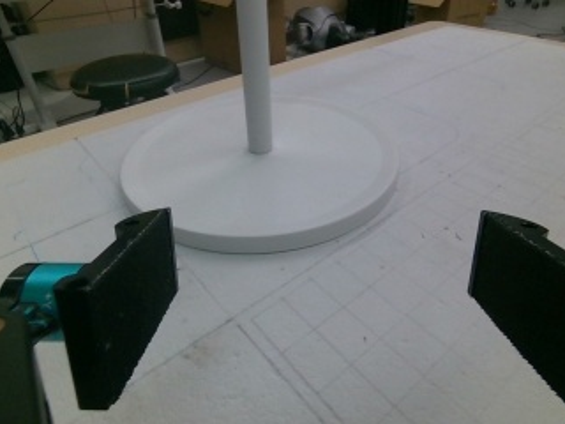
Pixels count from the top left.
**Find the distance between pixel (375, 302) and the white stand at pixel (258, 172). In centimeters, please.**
12 cm

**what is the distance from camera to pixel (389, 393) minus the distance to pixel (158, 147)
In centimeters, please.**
-15 cm

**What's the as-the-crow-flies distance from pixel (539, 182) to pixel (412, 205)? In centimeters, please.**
10 cm

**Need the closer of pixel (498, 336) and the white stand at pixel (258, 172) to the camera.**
Pixel (498, 336)

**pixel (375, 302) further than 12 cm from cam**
Yes

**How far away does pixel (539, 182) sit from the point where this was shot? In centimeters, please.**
27 cm

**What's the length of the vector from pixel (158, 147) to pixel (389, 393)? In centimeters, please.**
24 cm

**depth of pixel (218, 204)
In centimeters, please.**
24 cm

